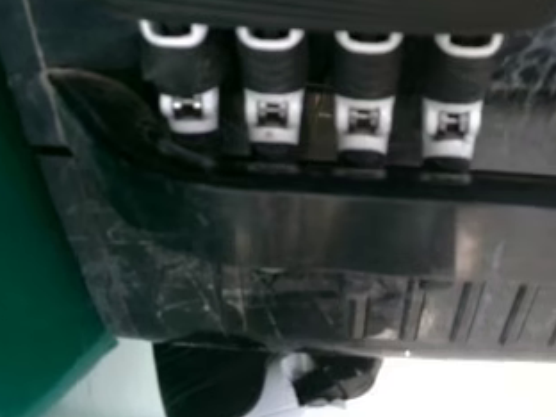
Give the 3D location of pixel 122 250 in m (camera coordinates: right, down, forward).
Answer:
(-0.047, 0.013, 0.210)

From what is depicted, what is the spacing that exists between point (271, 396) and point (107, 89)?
0.465ft

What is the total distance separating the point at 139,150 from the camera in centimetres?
16.1

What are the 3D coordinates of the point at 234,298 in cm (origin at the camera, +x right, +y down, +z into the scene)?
(-1.4, 2.9, 22.1)

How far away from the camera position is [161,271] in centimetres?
21.6

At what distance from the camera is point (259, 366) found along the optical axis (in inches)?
10.19

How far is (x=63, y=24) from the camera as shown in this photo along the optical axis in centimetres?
14.6

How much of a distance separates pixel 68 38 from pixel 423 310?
132mm

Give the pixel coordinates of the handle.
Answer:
[449, 232]

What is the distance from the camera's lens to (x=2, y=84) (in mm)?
180

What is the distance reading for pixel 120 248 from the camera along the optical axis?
0.688ft

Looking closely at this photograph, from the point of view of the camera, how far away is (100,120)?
0.163 m

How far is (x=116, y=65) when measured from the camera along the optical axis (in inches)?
6.01
